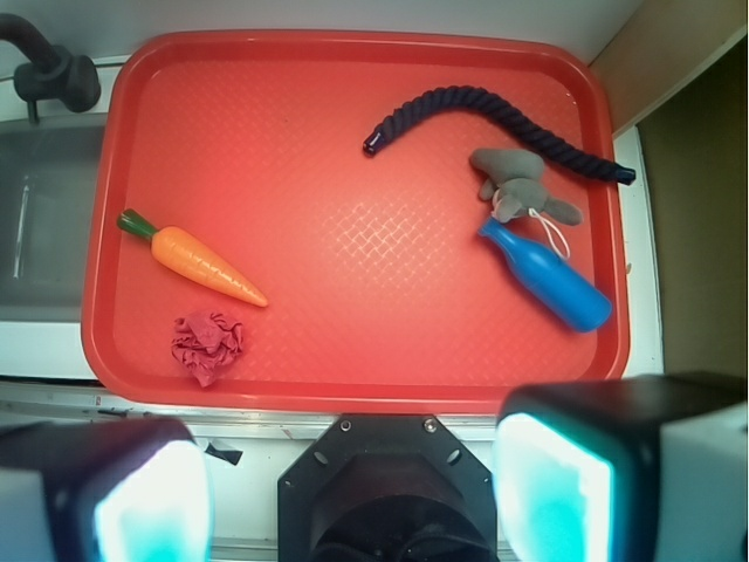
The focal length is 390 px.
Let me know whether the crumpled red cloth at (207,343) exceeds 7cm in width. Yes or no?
no
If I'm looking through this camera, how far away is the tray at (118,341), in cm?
It's 29.1cm away.
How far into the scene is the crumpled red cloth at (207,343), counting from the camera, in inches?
It's about 10.6in away.
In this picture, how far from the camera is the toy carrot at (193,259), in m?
It's 0.282m away.
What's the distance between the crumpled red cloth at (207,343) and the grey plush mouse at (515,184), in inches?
About 9.7in, straight-line.
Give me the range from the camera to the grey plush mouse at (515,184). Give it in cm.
27.3cm from the camera.
